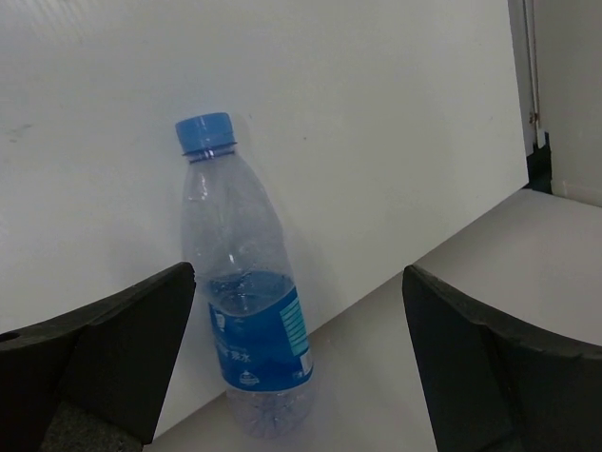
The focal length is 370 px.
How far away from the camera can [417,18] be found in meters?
0.276

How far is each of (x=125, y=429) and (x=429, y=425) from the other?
8.21 inches

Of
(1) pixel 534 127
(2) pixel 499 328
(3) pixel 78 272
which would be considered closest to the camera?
(2) pixel 499 328

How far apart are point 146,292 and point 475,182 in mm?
326

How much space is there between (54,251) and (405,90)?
26.9 centimetres

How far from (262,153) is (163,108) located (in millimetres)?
70

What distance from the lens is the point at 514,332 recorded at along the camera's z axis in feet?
0.257

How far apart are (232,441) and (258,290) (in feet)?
0.401

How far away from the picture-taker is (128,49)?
0.695 ft

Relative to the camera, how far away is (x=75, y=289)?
0.788 ft

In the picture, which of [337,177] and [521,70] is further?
[521,70]

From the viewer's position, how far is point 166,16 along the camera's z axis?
8.42 inches

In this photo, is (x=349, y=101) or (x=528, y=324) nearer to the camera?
(x=528, y=324)

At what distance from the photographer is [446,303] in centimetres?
10.0

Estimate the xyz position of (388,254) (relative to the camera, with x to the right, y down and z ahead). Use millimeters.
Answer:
(79, 26, 334)

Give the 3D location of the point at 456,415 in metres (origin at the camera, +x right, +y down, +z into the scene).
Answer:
(0.039, 0.048, 0.092)

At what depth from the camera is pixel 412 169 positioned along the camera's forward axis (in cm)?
31.6

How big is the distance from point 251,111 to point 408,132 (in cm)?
13.3

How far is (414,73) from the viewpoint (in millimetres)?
288

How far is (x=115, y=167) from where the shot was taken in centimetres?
22.8

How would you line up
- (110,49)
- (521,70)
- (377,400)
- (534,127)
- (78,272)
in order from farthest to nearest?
(534,127) → (521,70) → (377,400) → (78,272) → (110,49)

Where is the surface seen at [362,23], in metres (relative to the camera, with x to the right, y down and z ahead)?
(0.044, -0.143, 0.260)
